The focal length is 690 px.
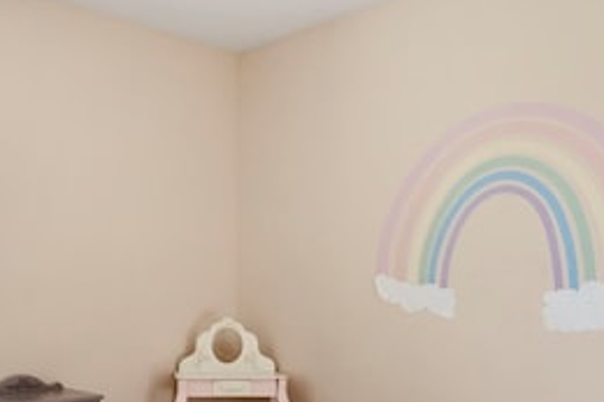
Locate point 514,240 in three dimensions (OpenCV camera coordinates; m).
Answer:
(0.98, 0.21, 3.50)

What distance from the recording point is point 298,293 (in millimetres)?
4357

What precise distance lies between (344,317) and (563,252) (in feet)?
4.15

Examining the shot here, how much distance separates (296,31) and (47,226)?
77.6 inches

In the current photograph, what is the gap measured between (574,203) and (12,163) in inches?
108

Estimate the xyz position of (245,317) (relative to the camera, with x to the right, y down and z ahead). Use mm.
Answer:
(-398, 798, 4653)

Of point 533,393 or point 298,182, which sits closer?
point 533,393

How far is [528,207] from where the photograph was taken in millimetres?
3474

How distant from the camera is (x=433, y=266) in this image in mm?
3755

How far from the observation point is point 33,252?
11.8ft

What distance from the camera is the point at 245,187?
4.77m

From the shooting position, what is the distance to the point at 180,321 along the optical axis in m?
4.34

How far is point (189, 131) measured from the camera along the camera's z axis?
4.56 meters

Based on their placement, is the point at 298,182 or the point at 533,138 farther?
the point at 298,182

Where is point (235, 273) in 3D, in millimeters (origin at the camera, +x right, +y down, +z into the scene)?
(-469, 503, 4732)

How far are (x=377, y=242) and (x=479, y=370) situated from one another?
0.89 metres

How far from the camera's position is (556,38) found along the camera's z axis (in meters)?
3.50

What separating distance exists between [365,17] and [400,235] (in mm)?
1274

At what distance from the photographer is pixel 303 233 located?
438 centimetres

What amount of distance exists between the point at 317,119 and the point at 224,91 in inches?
31.1
